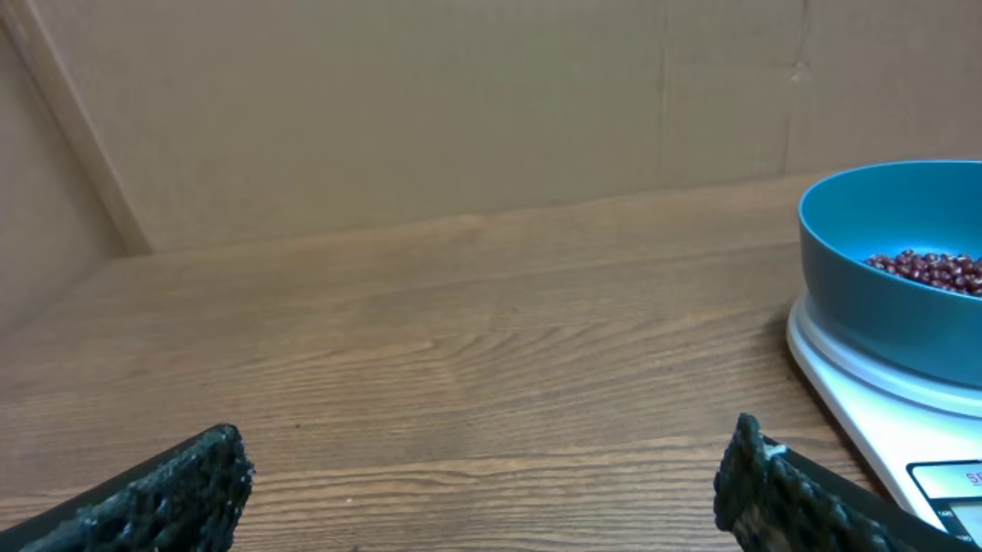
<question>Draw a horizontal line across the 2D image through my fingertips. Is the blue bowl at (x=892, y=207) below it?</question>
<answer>No.</answer>
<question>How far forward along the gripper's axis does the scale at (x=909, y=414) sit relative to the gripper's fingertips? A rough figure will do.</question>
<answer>In the gripper's forward direction, the gap from the tips to the scale measures 13 cm.</answer>
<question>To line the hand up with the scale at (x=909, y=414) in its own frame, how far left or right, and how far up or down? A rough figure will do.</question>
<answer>To center the scale at (x=909, y=414) on the tool axis, the gripper moves 22 cm to the right and 10 cm down.</answer>
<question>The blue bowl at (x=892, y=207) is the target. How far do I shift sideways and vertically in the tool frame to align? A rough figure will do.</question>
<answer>To center the blue bowl at (x=892, y=207) on the tool axis, the gripper moves 27 cm to the right and 3 cm down.</answer>
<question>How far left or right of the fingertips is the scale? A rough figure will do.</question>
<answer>Laterally, the scale lies away from the gripper tips by 22 cm to the right.</answer>
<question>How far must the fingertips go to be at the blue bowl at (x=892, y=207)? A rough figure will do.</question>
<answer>The blue bowl lies roughly 37 cm from the fingertips.</answer>
